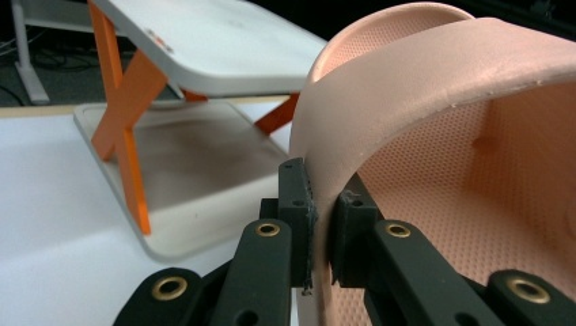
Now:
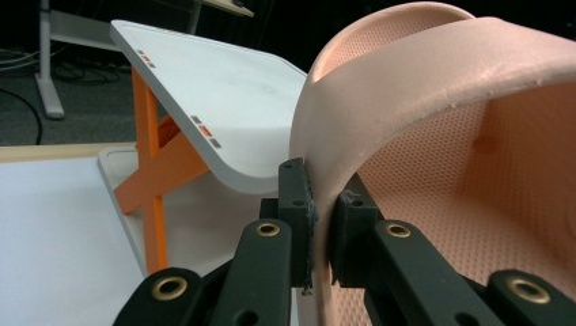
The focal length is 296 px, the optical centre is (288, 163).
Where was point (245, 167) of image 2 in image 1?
[199, 68]
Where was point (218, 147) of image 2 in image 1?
[172, 52]
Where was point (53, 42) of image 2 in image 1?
[29, 28]
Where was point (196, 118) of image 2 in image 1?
[151, 32]
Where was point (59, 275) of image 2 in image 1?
[39, 214]
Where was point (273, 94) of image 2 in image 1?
[241, 27]
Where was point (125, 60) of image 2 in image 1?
hidden
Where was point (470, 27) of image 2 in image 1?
on the gripper
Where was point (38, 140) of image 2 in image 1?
hidden
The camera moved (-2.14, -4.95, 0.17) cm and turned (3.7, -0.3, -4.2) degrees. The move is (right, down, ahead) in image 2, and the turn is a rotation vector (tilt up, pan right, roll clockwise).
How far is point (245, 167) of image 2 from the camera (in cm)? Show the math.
Match in image 1: (199, 68)
Lens distortion: small
With the camera's turn undone = (199, 68) rotated by (-3.7, 0.3, 4.2) degrees = (209, 83)
Parallax in y = 83 − 167 = -84 px
Pixels from centre = 83 − 163 = -80 px
Depth = (focal length × move down − pixels from centre × move ahead) / parallax = (296 × (-4.95) − (-80) × 0.17) / (-84) = (-1465.2 − (-13.6)) / (-84) = -1451.6 / (-84) = 17.3 cm
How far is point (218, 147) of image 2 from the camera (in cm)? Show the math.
Match in image 1: (172, 52)
Lens distortion: small
With the camera's turn undone = (172, 52) rotated by (-3.7, 0.3, 4.2) degrees = (184, 66)
Parallax in y = 66 − 147 = -81 px
Pixels from centre = 66 − 163 = -97 px
Depth = (focal length × move down − pixels from centre × move ahead) / parallax = (296 × (-4.95) − (-97) × 0.17) / (-81) = (-1465.2 − (-16.49)) / (-81) = -1448.71 / (-81) = 17.9 cm
